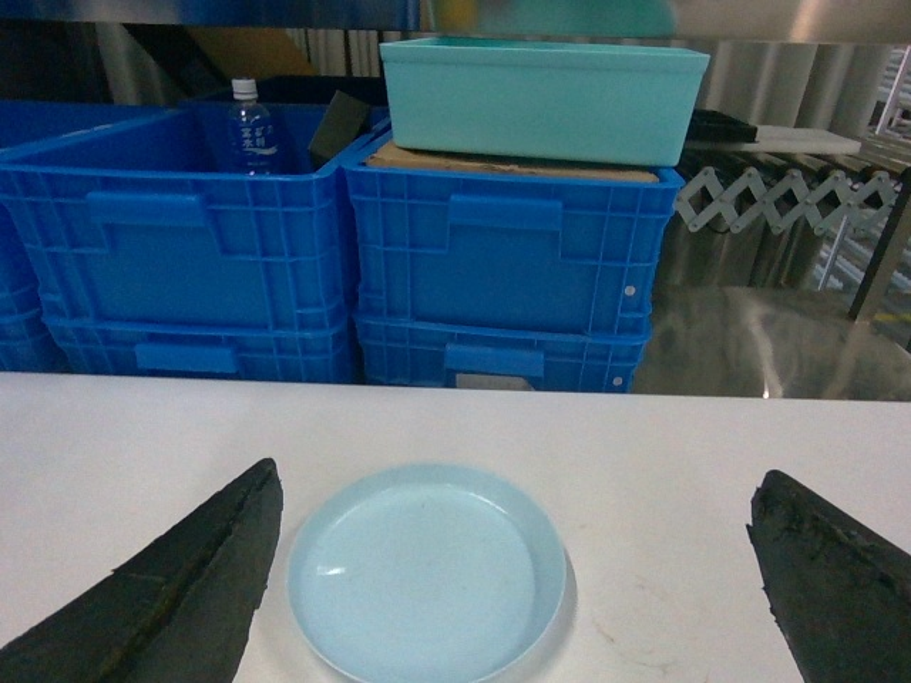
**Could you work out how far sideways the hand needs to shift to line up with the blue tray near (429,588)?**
Left by 35 mm.

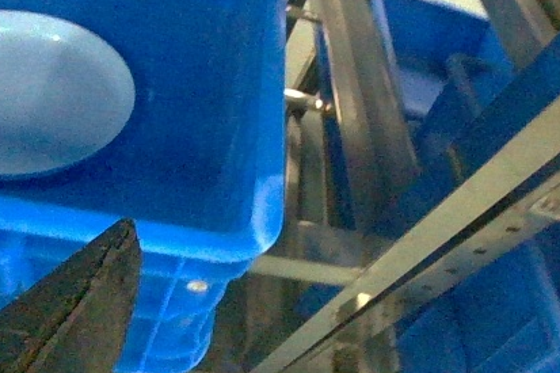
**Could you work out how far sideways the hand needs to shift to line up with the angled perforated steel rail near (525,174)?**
Right by 126 mm.

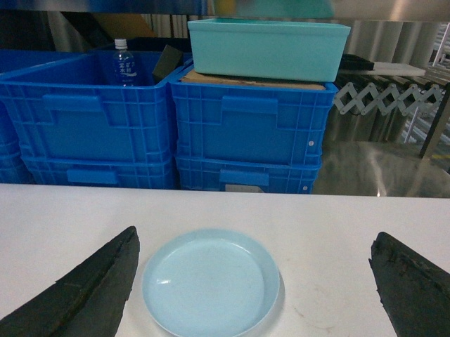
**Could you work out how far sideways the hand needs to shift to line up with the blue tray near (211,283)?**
Left by 36 mm.

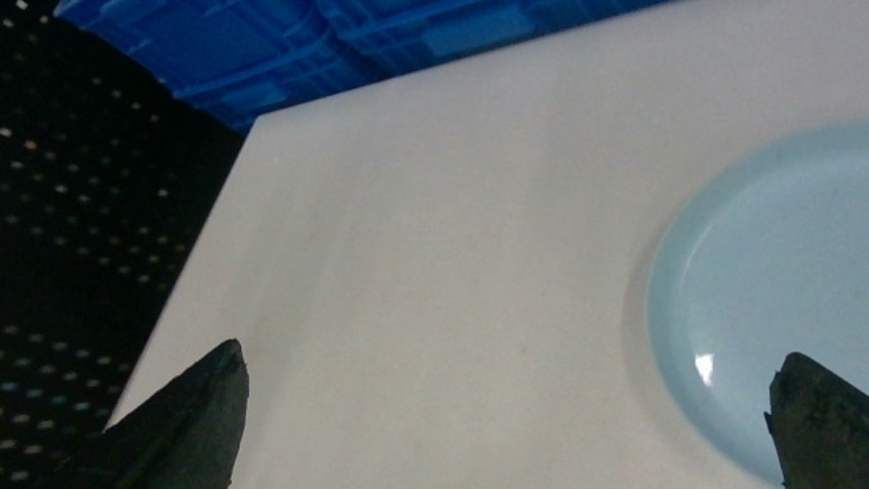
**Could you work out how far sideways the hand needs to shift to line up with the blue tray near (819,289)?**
Right by 165 mm.

